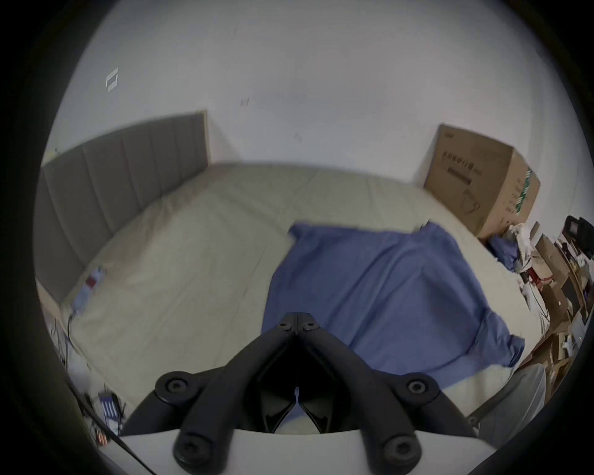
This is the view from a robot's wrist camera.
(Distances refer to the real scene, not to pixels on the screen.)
The spot at pixel (360,175) and the spot at pixel (163,121) sit about 1095 mm from each other.
The camera is separated from the spot at pixel (360,175) by 979 mm.
Seen from the camera, the spot at pixel (428,191) lies at a depth of 971 mm.
The spot at pixel (393,313) lies at roughly 278 mm from the camera.
